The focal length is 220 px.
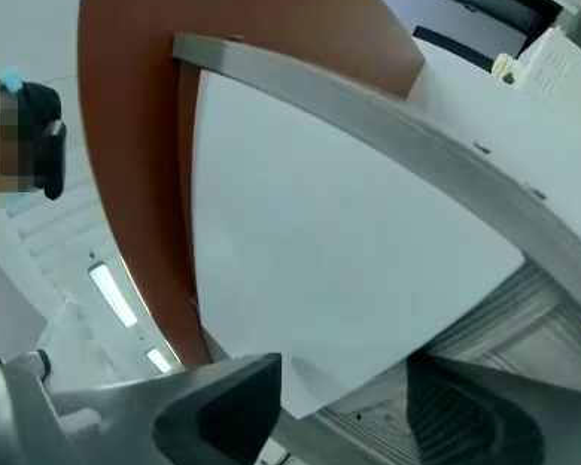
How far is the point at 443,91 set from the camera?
295 millimetres

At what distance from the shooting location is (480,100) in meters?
0.265

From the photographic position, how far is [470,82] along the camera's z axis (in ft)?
0.889

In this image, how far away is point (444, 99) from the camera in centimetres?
29.5

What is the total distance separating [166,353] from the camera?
4069mm

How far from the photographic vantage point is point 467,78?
0.895 ft

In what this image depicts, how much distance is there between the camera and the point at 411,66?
0.286m

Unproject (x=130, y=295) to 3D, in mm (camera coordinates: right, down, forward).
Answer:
(-2297, 855, 2918)

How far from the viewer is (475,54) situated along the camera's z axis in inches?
120.33

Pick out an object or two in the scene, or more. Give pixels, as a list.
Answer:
- grey bar (353, 459)
- white panel (325, 236)
